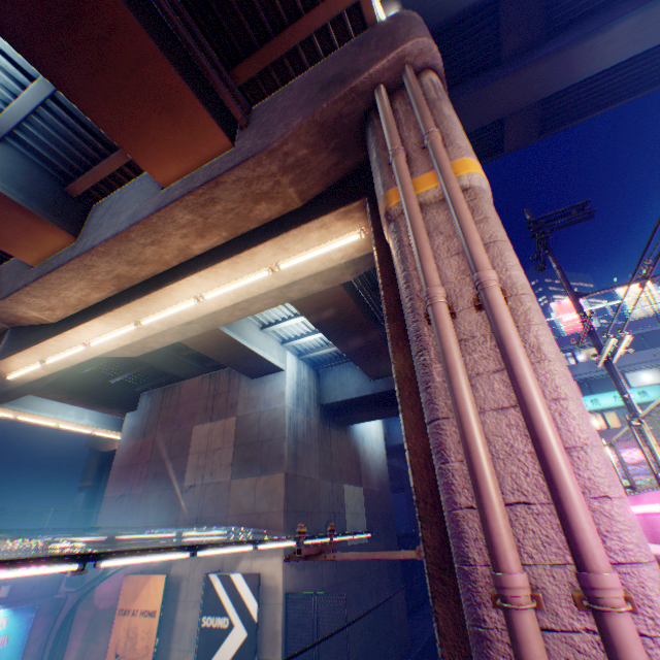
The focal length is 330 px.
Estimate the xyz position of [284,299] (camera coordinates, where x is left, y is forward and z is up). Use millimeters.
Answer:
(1447, 10406, 959)

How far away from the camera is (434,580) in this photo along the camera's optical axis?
11.2 ft

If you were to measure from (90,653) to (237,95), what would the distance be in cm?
2281

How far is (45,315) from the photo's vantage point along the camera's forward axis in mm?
10461

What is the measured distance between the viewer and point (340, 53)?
265 inches

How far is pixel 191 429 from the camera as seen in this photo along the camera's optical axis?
18141 millimetres

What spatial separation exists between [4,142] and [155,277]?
4.52 metres

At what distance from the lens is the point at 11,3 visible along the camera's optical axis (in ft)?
16.5

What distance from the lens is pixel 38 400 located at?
68.9ft

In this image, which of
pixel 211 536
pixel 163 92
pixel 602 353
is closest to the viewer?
pixel 163 92

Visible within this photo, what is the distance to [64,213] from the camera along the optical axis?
350 inches

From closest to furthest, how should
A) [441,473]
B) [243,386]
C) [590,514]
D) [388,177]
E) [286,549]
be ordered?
[590,514] < [441,473] < [388,177] < [286,549] < [243,386]

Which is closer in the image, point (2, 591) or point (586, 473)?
point (586, 473)

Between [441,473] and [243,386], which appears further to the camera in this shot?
[243,386]

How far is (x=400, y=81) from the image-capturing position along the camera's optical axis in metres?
6.11

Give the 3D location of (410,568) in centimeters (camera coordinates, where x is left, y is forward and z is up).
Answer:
(-785, 3200, -2315)

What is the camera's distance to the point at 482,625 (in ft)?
8.36

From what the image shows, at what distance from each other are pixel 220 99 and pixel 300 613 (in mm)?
15912

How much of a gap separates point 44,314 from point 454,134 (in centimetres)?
1240

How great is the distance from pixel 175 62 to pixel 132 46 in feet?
2.21

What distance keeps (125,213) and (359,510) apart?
64.4 ft

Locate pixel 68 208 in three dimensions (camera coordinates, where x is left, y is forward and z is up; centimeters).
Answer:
(715, 902, 331)

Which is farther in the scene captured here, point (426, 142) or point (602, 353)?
point (602, 353)
